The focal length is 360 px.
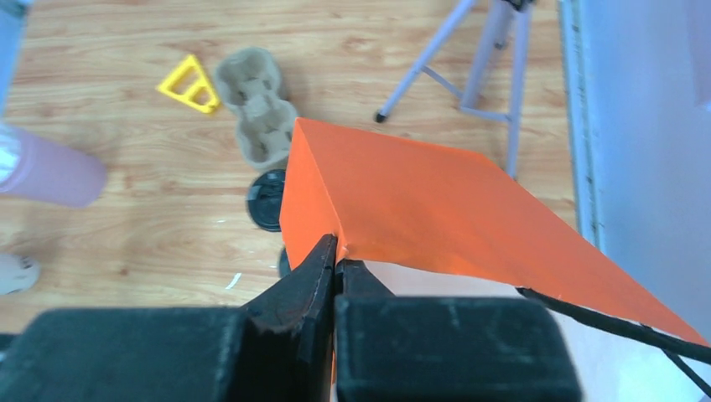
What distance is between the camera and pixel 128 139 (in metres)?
0.692

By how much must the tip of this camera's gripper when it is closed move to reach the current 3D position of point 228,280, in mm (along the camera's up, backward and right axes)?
(-119, -457, -202)

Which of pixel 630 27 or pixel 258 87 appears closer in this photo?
pixel 630 27

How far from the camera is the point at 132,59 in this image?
731 mm

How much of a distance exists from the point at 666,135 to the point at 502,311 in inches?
21.23

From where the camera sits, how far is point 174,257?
62.8 cm

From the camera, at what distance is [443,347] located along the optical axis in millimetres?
32

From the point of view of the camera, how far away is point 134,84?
0.717 m

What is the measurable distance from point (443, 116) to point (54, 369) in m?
0.632

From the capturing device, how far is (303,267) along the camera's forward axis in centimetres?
10.5

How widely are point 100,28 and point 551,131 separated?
917 mm

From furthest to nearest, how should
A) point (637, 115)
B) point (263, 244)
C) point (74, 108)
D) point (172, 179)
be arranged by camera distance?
point (74, 108), point (172, 179), point (263, 244), point (637, 115)

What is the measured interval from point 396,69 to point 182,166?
43.0 cm

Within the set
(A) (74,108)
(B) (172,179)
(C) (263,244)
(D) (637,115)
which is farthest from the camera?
(A) (74,108)

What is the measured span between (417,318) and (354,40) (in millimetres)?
707

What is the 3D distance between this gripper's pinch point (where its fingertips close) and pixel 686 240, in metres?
0.453

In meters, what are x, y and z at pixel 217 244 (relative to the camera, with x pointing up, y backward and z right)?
(-0.080, -0.622, -0.233)

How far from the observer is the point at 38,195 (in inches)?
23.03

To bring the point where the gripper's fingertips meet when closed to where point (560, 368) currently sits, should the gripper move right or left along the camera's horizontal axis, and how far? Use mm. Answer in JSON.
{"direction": "right", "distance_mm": 24}

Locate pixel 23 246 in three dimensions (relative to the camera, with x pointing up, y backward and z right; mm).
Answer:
(-90, -673, -621)

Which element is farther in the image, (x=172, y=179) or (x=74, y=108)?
(x=74, y=108)

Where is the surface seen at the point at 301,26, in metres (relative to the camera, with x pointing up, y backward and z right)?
(0.334, -0.692, -0.098)

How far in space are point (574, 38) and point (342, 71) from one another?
41.3 cm

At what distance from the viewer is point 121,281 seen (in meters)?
0.632

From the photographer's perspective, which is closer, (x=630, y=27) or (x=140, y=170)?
(x=630, y=27)

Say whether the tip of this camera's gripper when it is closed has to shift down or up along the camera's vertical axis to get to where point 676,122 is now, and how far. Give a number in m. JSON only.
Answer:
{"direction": "up", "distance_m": 0.106}

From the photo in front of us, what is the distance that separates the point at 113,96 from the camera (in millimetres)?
718
